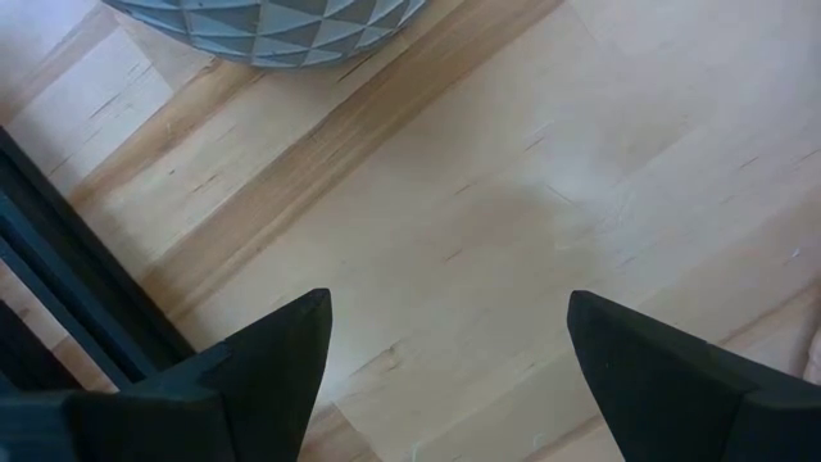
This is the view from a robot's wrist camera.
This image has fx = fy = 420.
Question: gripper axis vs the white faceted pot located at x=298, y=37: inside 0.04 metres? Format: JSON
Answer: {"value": false}

